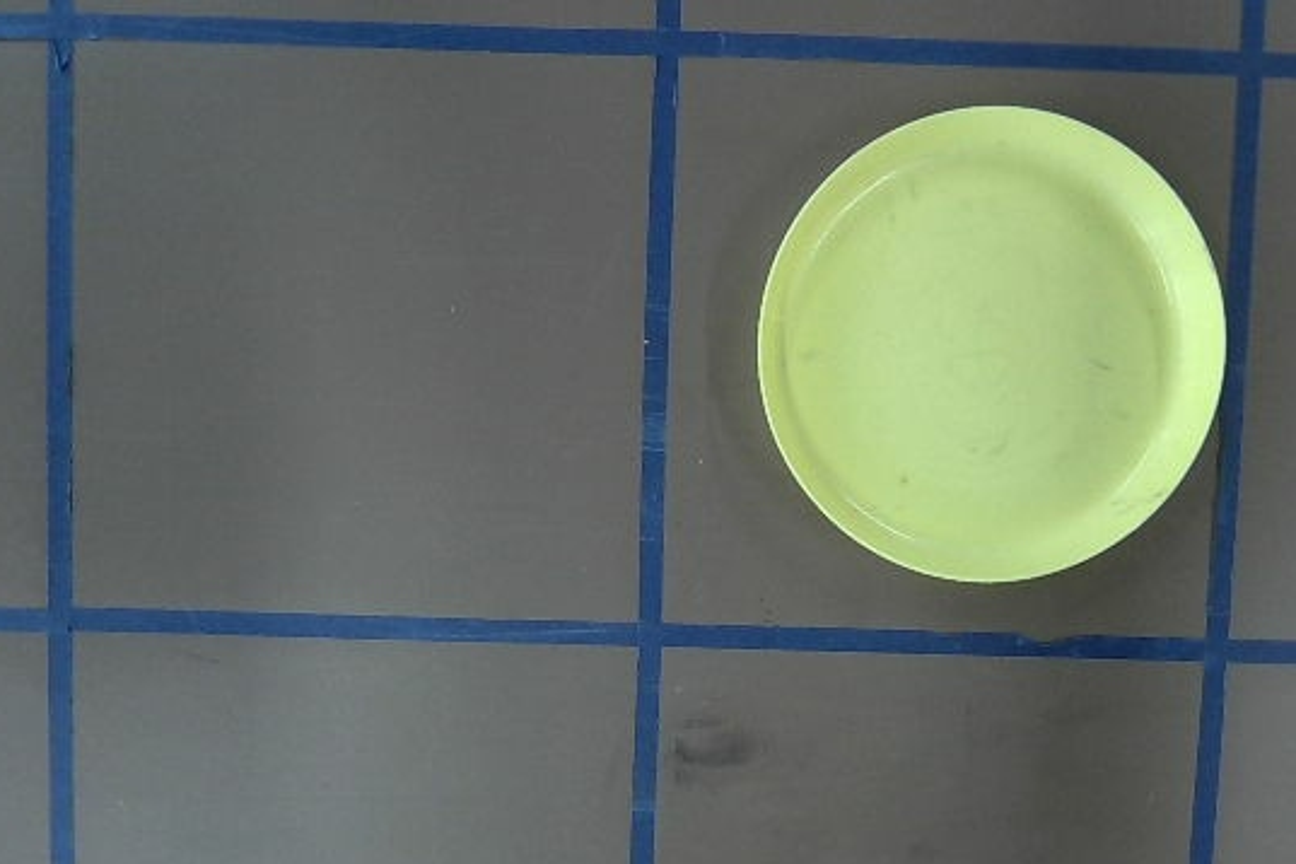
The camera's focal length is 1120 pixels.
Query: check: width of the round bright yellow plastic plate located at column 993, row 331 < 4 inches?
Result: no
